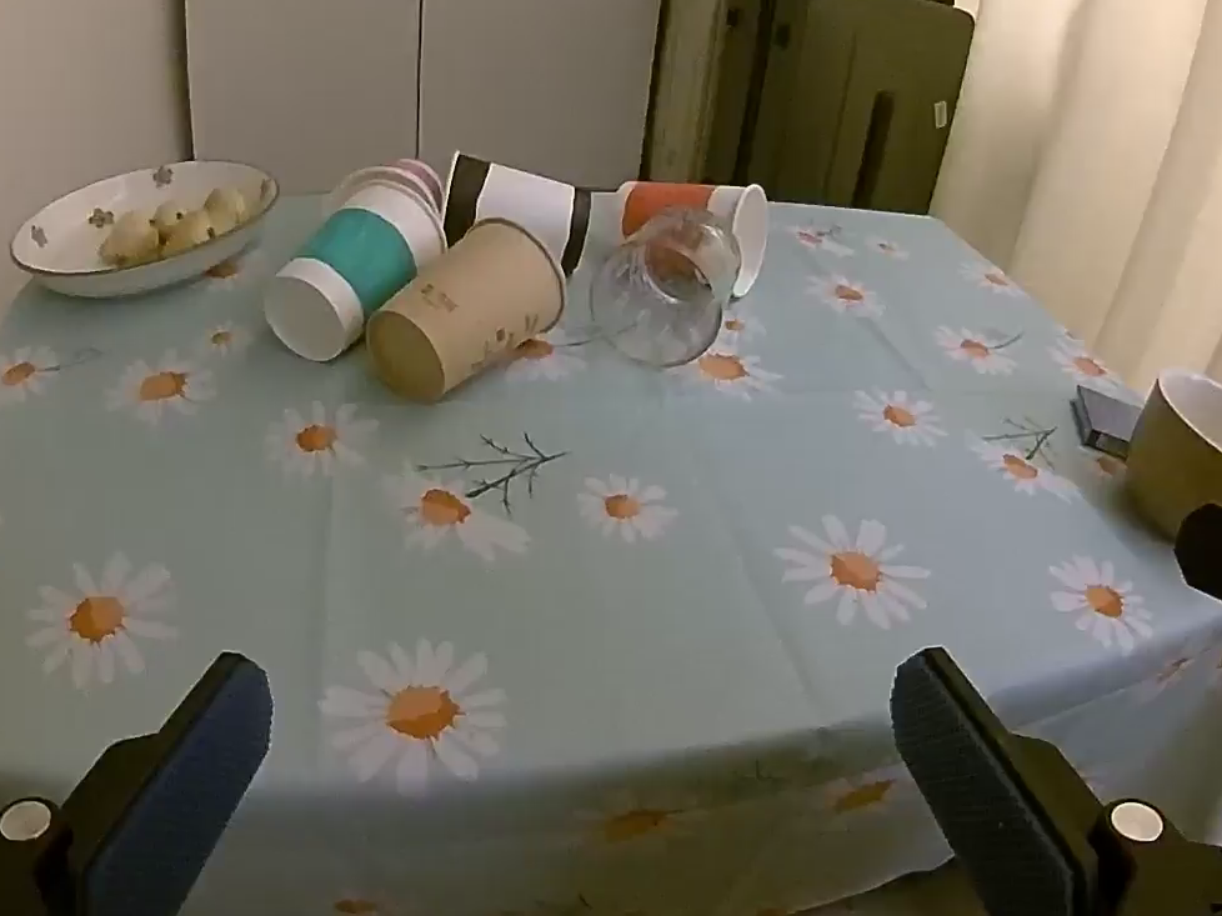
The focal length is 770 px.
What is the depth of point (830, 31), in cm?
106.8
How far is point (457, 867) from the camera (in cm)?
25.5
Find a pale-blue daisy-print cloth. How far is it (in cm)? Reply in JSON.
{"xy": [581, 626], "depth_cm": 27.6}
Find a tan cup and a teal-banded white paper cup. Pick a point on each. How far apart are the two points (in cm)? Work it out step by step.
Tan cup: pixel (491, 294), depth ≈ 36.6 cm
Teal-banded white paper cup: pixel (380, 238), depth ≈ 39.0 cm
Gap across the image ≈ 7.4 cm
Depth gap = 39.0 − 36.6 = 2.4 cm
Total distance = √(gap across the image² + depth gap²) = √(7.4² + 2.4²) = 7.8 cm
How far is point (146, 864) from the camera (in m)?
0.07
